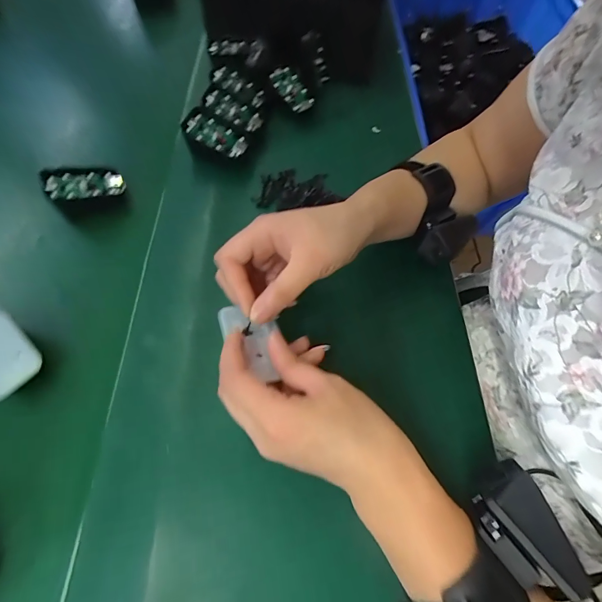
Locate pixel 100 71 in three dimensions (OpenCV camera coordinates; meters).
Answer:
(-0.554, -0.633, 0.972)

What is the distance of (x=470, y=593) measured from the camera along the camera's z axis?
0.172 m

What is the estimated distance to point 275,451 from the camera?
0.655 feet

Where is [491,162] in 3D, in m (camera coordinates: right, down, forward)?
(0.176, -0.129, 0.326)

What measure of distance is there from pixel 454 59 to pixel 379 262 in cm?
63.0

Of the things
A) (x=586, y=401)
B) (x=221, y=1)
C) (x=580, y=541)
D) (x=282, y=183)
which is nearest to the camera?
(x=586, y=401)

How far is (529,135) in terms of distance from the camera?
30.8 cm

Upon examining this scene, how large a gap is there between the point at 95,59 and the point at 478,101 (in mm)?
946

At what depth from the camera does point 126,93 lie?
1.059 metres

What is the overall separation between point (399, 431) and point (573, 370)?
102mm

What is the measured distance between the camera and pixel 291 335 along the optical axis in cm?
30.9

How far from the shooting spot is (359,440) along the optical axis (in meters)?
0.196

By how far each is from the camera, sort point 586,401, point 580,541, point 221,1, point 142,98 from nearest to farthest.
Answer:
point 586,401 < point 580,541 < point 221,1 < point 142,98

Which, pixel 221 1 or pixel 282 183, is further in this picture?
pixel 221 1

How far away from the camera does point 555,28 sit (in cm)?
75.0

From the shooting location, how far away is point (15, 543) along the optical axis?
256mm

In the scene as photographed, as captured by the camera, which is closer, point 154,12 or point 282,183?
point 282,183

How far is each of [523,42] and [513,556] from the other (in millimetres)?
997

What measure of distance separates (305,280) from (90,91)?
1217 millimetres

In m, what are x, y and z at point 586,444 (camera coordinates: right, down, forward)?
(0.147, 0.074, 0.182)

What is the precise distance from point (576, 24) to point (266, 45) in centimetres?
30.6

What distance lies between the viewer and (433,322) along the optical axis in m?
0.311
